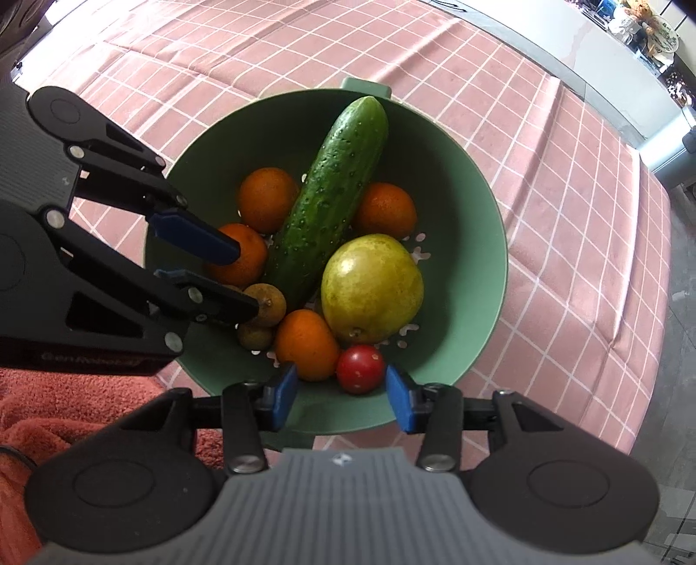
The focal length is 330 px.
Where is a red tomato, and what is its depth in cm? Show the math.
Location: (359, 367)
Edge pixels: (337, 381), (383, 358)
Span in pixels = sqrt((383 - 337)^2 + (381 - 358)^2) = 51 px
Real span: about 2.9 cm
Distance from the camera = focal length * real span / span in pixels = 330 * 2.9 / 51 = 18.8 cm
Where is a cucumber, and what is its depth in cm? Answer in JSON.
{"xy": [336, 191], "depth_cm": 18.4}
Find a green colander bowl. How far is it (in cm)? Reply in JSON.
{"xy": [479, 218], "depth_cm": 18.2}
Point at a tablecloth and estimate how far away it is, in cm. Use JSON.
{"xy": [566, 218], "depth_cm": 27.0}
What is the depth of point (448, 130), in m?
0.280
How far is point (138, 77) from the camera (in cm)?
27.7
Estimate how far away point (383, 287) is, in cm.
17.3
